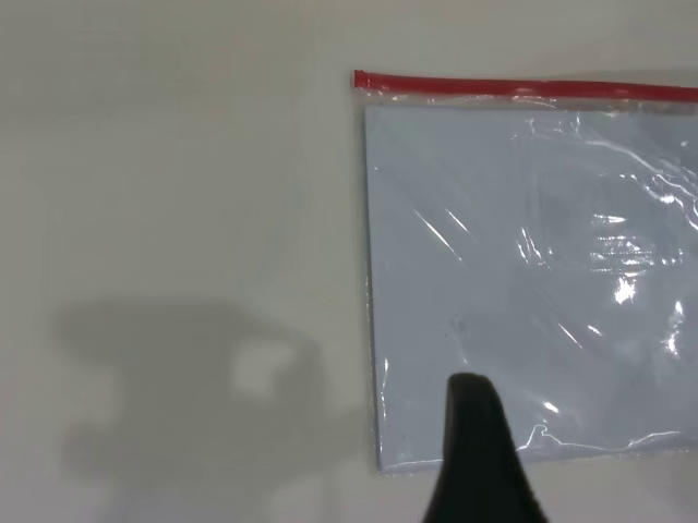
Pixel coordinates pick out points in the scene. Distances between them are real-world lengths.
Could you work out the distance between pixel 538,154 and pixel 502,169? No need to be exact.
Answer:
~1 in
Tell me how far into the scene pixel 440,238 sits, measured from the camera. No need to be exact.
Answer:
~16 in
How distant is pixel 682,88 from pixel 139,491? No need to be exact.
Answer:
~17 in
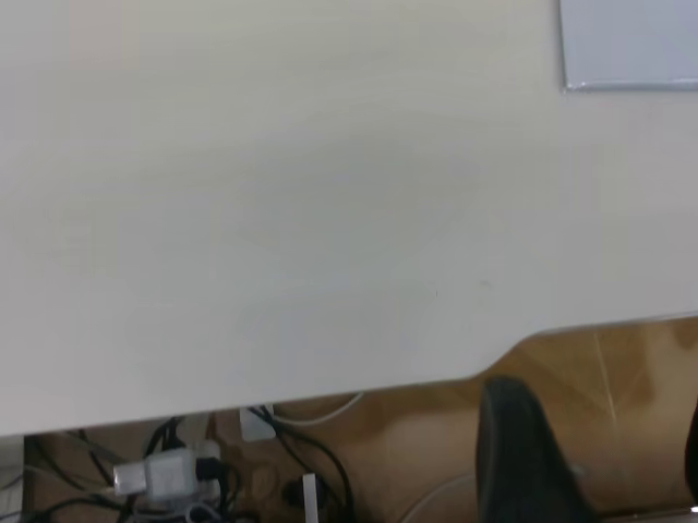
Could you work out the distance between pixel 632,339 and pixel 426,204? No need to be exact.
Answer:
~39 in
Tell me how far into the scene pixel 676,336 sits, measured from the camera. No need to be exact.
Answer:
~52 in
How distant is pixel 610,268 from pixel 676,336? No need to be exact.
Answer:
~39 in
